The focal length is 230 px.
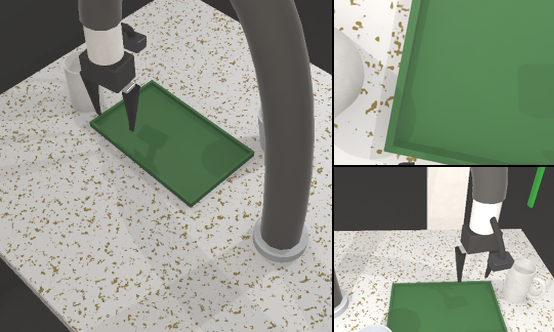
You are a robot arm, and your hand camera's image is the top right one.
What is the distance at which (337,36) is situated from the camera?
0.149m

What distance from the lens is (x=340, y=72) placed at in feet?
0.441

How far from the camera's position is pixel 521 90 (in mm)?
156

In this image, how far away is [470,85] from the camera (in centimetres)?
15.8

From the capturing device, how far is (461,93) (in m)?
0.160

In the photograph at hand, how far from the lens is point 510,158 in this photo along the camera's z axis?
0.170 m

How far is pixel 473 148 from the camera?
0.170m

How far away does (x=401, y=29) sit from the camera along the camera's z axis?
0.509ft
